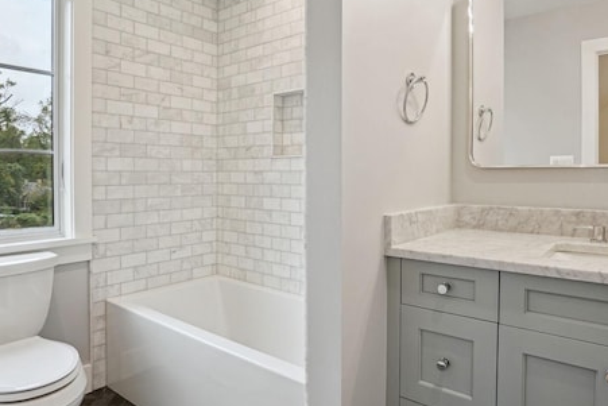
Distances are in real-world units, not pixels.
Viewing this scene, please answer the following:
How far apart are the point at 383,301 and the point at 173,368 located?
1.16 m

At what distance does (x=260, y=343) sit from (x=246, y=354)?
1.05 meters

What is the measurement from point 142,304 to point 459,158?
2021 millimetres

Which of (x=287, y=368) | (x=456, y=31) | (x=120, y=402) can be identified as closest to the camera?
(x=287, y=368)

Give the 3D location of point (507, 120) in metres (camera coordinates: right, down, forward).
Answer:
(0.92, -0.37, 1.77)

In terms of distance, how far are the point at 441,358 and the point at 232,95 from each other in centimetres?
221

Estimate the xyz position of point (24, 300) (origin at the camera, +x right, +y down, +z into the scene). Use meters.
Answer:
(-1.28, 0.44, 2.04)

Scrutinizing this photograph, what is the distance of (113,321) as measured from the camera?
8.18ft

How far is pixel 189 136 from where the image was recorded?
2.89 m

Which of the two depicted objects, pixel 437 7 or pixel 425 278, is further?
pixel 437 7

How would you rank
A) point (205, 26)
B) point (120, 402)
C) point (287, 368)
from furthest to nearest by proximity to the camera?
point (205, 26) → point (120, 402) → point (287, 368)

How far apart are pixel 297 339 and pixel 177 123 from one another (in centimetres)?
161

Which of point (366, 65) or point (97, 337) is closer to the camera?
point (366, 65)

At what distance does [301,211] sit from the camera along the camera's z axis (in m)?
2.54

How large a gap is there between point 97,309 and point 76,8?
1697 millimetres

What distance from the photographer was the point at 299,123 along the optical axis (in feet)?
8.60

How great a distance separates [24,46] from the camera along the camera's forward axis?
2.30 meters

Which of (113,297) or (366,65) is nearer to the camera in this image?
(366,65)

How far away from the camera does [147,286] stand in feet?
8.97

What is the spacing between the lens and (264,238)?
2774mm

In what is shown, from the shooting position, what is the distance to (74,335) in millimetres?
2447

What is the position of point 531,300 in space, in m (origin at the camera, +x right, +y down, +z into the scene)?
(0.69, 0.29, 1.22)

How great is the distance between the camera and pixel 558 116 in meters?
1.64
